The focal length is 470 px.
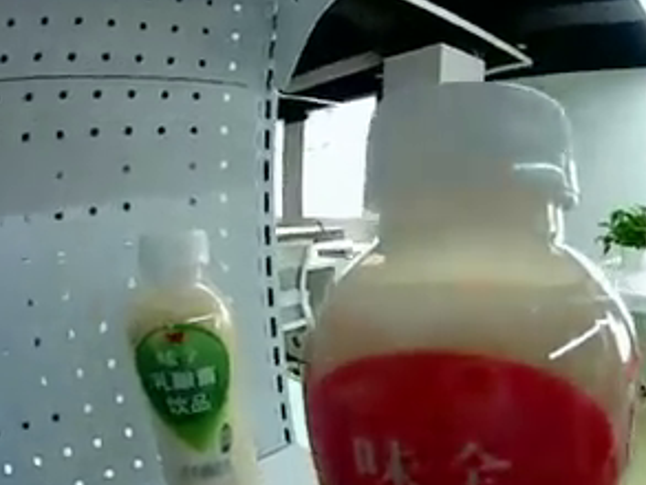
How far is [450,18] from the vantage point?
3345 mm

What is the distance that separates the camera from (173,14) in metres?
0.297

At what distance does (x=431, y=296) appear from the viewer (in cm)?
6.0

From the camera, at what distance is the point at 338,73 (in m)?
5.275

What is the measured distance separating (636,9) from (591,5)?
1.236 feet

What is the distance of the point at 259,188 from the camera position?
0.354 meters

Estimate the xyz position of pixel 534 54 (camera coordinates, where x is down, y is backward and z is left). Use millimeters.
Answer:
(-2075, -4283, -2074)

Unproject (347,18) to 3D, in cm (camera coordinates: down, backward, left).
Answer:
(-205.1, -396.3, -8.9)

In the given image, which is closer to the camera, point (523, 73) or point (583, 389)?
point (583, 389)

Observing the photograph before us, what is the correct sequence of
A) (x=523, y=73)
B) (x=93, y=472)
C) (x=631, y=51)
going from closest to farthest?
(x=93, y=472)
(x=631, y=51)
(x=523, y=73)

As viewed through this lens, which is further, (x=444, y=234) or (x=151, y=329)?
(x=151, y=329)

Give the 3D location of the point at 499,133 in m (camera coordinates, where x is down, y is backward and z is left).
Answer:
(-0.017, -0.064, -0.025)

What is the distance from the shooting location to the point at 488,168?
6.4cm

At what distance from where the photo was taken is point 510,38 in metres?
3.914

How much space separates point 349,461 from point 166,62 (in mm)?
308

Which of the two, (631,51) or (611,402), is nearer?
(611,402)

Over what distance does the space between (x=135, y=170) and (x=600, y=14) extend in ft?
13.382

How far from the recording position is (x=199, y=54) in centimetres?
31.3

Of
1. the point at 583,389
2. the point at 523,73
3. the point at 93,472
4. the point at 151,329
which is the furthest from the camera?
the point at 523,73

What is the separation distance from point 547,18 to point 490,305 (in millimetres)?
4303

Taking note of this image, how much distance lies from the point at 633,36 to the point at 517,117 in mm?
4752

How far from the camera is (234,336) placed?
0.810 ft

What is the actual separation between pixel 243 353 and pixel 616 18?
4.095m
